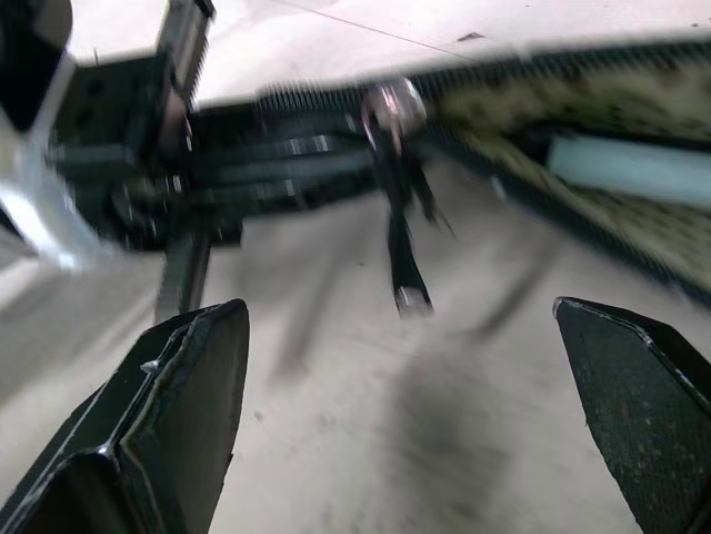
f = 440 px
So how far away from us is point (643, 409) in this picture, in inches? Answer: around 2.8 in
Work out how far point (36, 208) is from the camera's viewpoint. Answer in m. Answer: around 0.113 m
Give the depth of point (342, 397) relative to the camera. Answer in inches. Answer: around 5.9 in
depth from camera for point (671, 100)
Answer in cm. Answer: around 9.5 cm
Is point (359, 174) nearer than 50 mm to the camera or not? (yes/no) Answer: no
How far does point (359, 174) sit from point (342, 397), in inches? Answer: around 3.0 in
